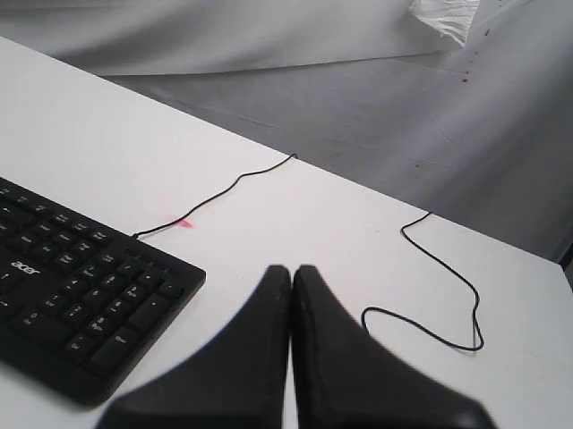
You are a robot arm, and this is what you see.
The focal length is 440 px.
Query: fingertips to the keyboard at pixel (x=90, y=295), forward component along the gripper's axis only in millimetres? Don't use digits.
Result: One hundred eighty millimetres
Query: Quick one: lateral offset from the jaws to the keyboard at pixel (x=90, y=295) in millimetres? Don't use digits.
Result: One hundred forty-two millimetres left
